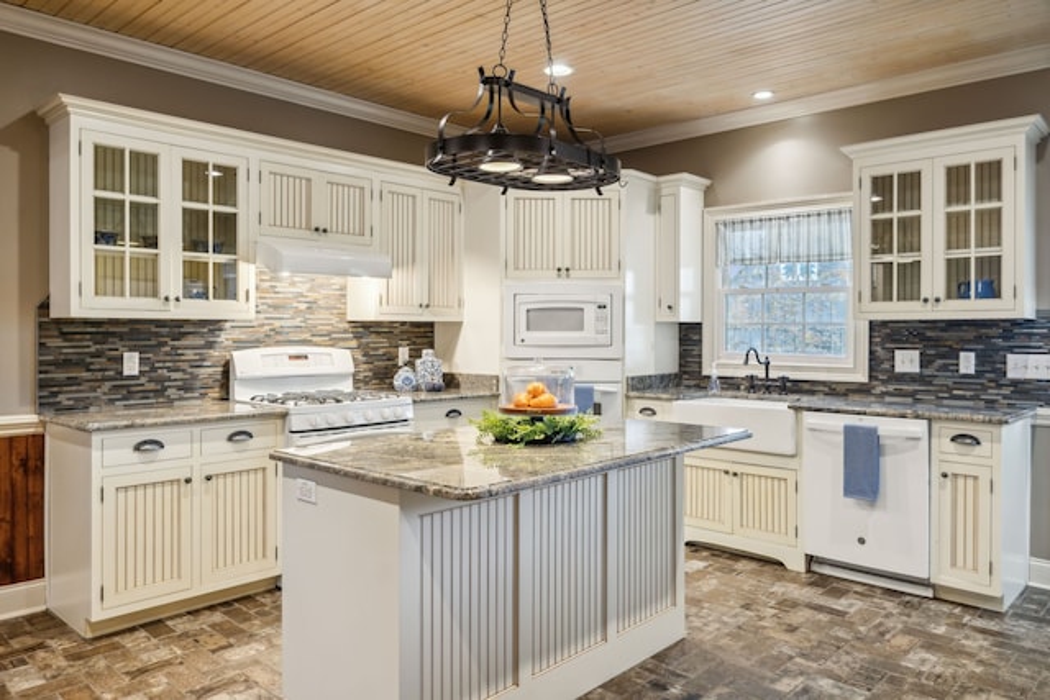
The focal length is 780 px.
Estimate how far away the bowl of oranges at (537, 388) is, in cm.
298.2
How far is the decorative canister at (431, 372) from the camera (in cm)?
511.7
